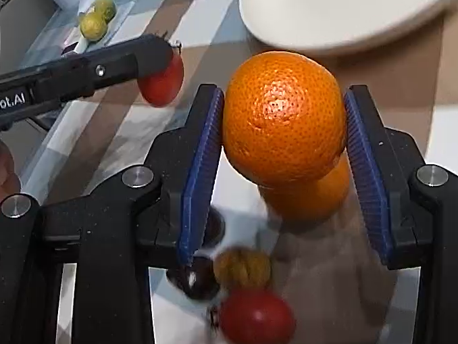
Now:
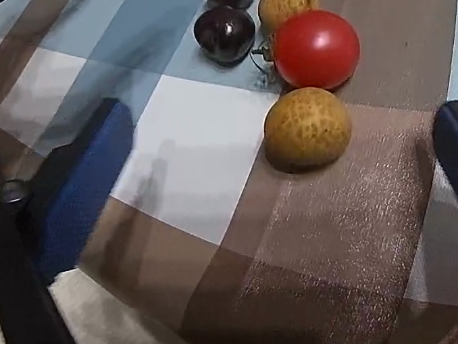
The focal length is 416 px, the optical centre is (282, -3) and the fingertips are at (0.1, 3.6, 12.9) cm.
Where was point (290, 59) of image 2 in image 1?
[235, 328]
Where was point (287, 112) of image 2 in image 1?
out of view
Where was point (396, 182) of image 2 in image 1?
out of view
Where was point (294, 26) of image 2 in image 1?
[238, 301]
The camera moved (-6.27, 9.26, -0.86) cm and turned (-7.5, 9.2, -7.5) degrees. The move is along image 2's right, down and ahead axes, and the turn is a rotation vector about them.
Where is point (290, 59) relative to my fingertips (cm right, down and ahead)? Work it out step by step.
In image 1: (235, 328)
Lens distortion: too large to triangulate
Depth by eye ≈ 14.7 cm
Right of the camera = (x − centre x) × depth / focal length = (290 − 282) × 14.7 / 416 = 0.3 cm
Down from the camera = (y − centre y) × depth / focal length = (59 − (-3)) × 14.7 / 416 = 2.2 cm
From the fingertips = (right, down, depth) − fingertips = (0.3, 2.2, 14.7) − (0.1, 3.6, 12.9) = (0.2, -1.4, 1.8) cm
Between the fingers? no
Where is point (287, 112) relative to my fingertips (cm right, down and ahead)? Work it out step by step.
In image 1: out of view, so can't triangulate
Depth by eye ≈ 12.9 cm
Right of the camera = (x − centre x) × depth / focal length = (287 − 282) × 12.9 / 416 = 0.2 cm
Down from the camera = (y − centre y) × depth / focal length = (112 − (-3)) × 12.9 / 416 = 3.6 cm
From the fingertips = (right, down, depth) − fingertips = (0.2, 3.6, 12.9) − (0.1, 3.6, 12.9) = (0.1, 0.0, 0.0) cm
Between the fingers? yes
